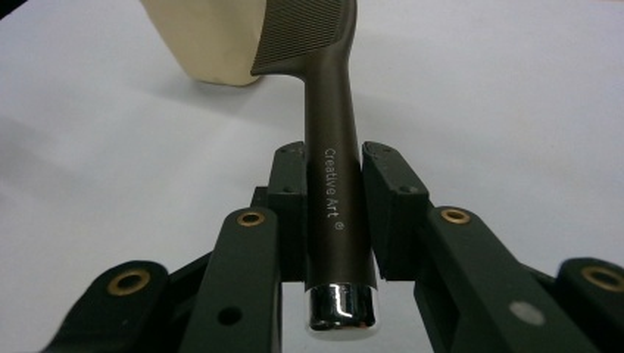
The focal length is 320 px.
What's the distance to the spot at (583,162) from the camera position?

Roughly 0.194 metres.

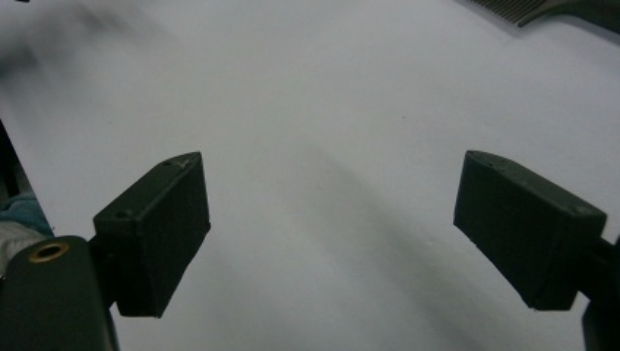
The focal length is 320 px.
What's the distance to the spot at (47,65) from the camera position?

Roughly 0.295 metres.

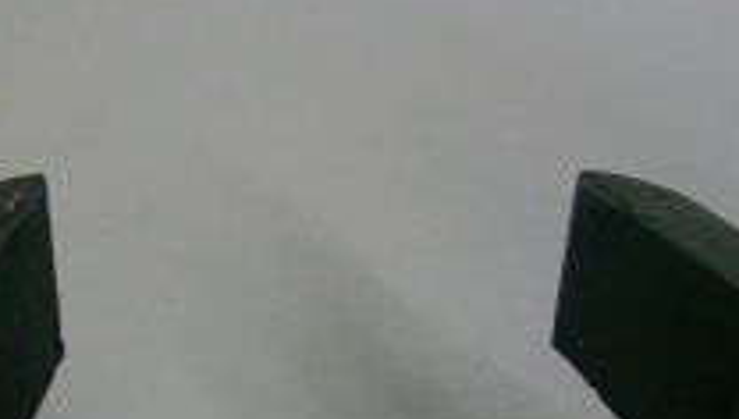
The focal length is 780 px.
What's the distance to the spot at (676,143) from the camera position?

Roughly 0.177 metres.

